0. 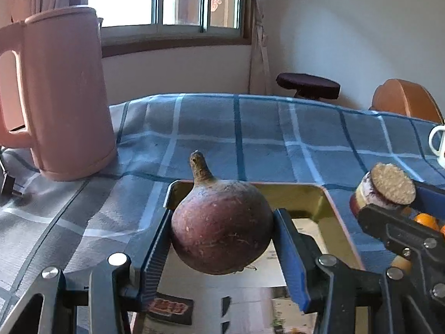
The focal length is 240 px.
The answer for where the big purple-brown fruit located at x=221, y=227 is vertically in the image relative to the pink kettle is down.
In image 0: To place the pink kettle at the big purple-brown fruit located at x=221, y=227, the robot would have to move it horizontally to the right in the image.
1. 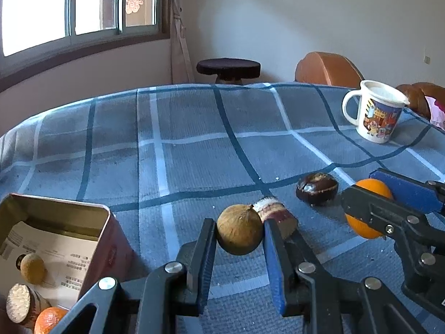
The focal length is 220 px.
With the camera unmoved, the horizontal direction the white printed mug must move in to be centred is left.
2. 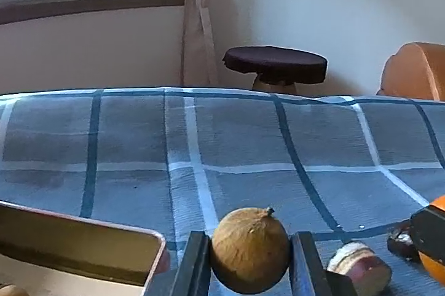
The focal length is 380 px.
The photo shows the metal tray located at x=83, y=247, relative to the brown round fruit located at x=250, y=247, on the left.
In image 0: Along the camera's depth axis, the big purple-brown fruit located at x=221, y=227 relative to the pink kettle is closer.
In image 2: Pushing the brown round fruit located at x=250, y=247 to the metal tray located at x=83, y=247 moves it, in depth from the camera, farther
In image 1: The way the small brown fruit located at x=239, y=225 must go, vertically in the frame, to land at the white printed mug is up.
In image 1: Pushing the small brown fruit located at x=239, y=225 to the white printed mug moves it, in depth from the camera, farther
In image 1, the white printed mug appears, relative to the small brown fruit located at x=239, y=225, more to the right.
